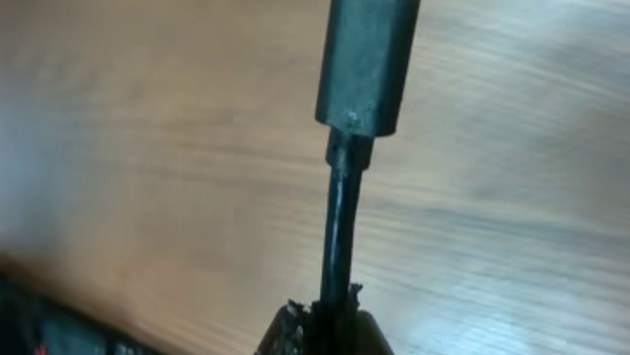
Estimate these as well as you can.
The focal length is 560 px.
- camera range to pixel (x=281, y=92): 36.2 cm.
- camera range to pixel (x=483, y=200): 32.1 cm.
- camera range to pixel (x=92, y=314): 49.6 cm.
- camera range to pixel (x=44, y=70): 45.4 cm.
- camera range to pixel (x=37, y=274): 51.8 cm.
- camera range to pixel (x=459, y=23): 30.1 cm.
